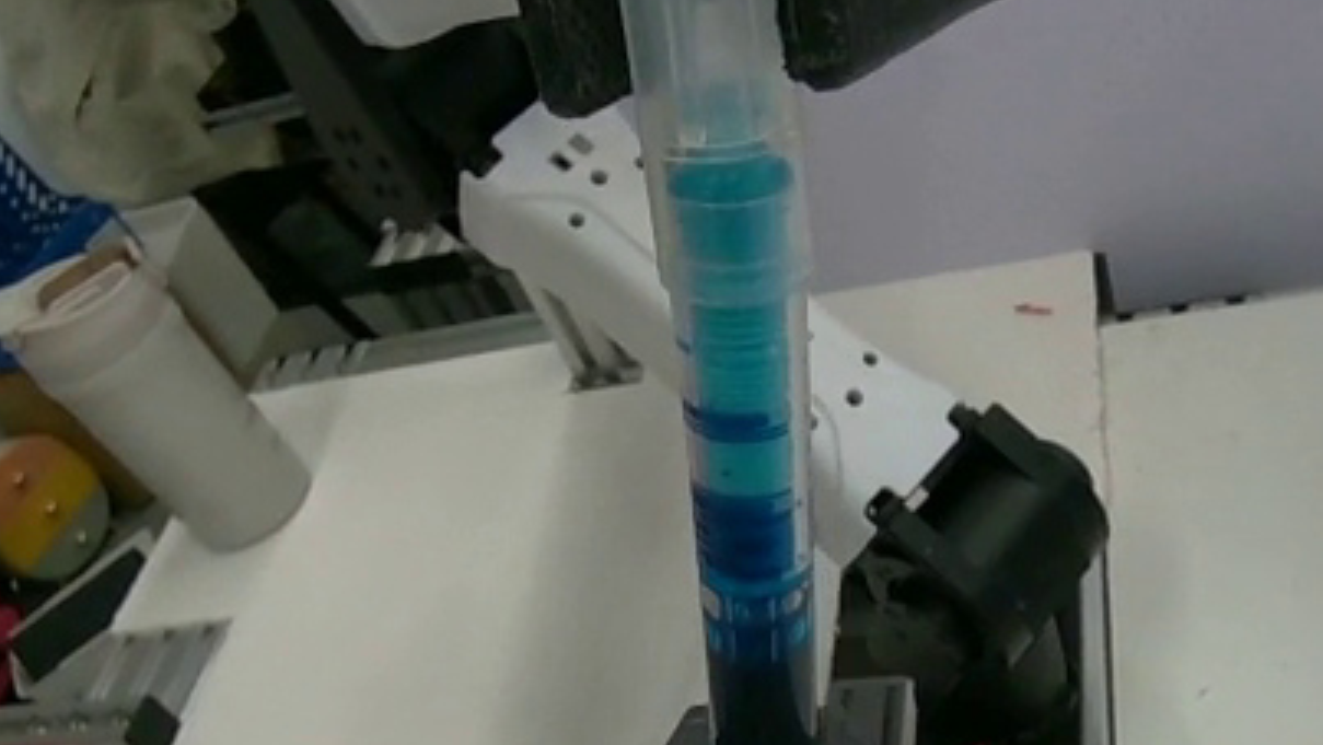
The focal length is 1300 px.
What is the true length of the white container at (x=93, y=326), not its size in pixels?
A) 0.193 meters
B) 0.124 meters
C) 0.080 meters
D) 0.300 meters
Answer:
A) 0.193 meters
Could you tell me the width of the white container at (x=93, y=326)?
A) 0.114 meters
B) 0.052 meters
C) 0.077 meters
D) 0.168 meters
Answer:
C) 0.077 meters
Looking at this photo, what's the depth of the white container at (x=93, y=326)?
A) 0.679 meters
B) 1.127 meters
Answer:
A) 0.679 meters
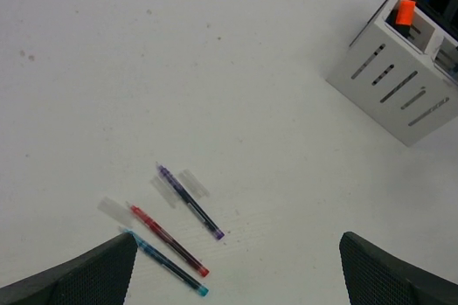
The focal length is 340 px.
Looking at this photo, what's the depth of the blue pen at (x=151, y=252)?
A) 0.707 meters
B) 0.375 meters
C) 1.332 meters
Answer:
B) 0.375 meters
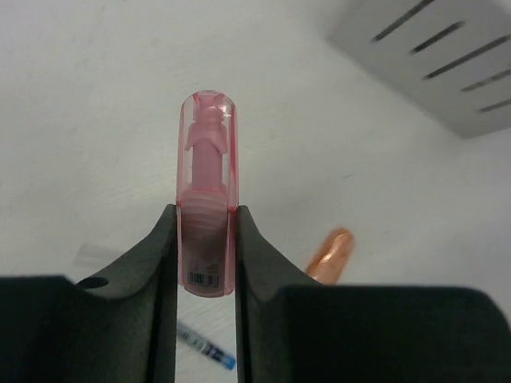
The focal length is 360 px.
Looking at this photo, what's the depth of the blue pen at (x=187, y=335)?
A) 0.099 meters
B) 0.279 meters
C) 0.166 meters
Answer:
B) 0.279 meters
